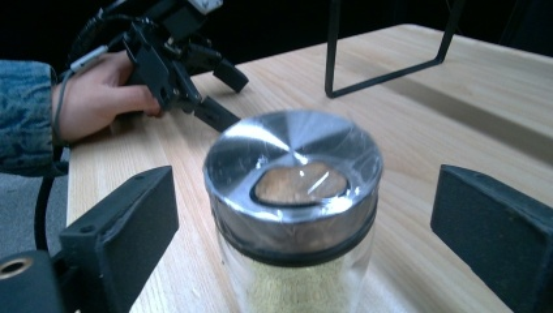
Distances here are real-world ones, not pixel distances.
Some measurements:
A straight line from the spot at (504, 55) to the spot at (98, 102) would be 510 millimeters long.
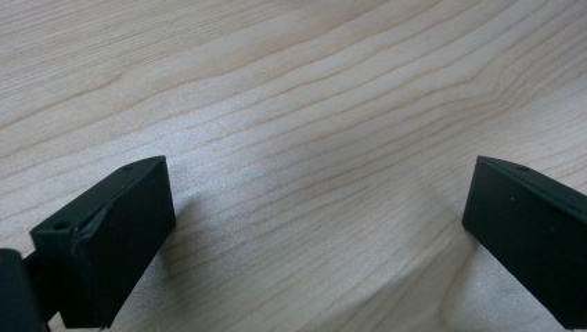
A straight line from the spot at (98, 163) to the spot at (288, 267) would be 95 millimeters long.
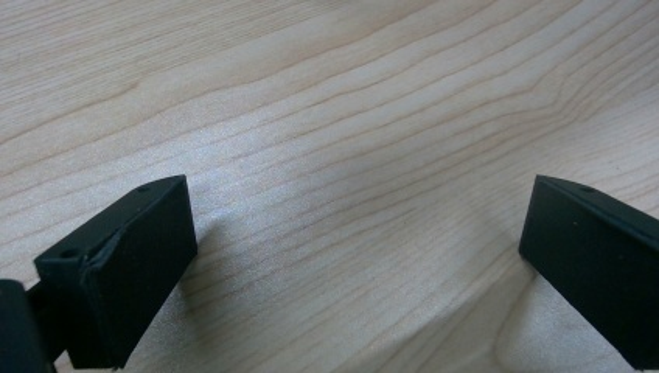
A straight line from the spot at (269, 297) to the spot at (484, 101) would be 127 millimeters long.
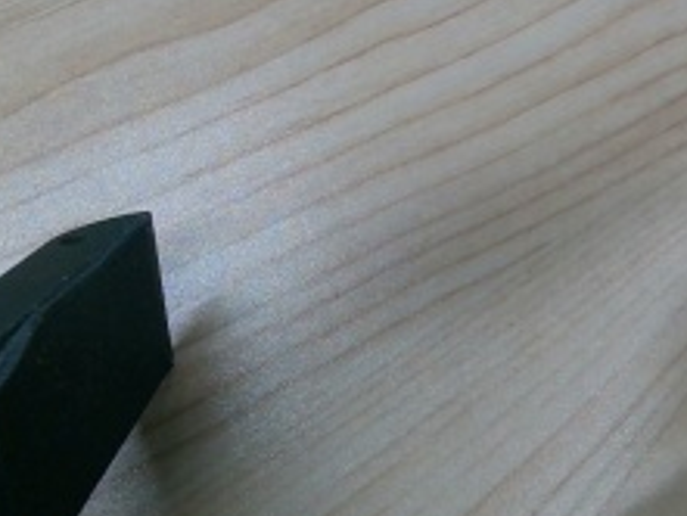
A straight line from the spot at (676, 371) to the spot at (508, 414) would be 34 millimeters long.
